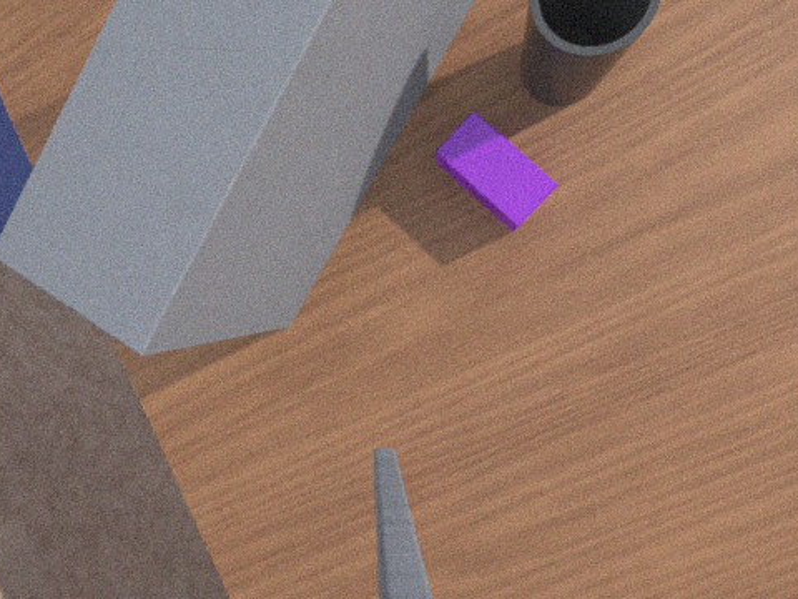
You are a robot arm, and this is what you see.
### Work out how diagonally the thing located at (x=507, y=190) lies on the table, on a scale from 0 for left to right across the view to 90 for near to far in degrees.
Approximately 44 degrees

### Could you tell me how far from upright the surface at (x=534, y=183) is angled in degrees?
Approximately 90 degrees

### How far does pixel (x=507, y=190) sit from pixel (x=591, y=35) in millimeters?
Approximately 89 mm

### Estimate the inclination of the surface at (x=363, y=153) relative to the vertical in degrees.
Approximately 0 degrees

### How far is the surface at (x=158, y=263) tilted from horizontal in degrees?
Approximately 0 degrees

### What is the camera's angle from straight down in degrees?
Approximately 6 degrees

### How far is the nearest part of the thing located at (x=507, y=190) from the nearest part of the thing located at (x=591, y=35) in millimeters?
Approximately 28 mm

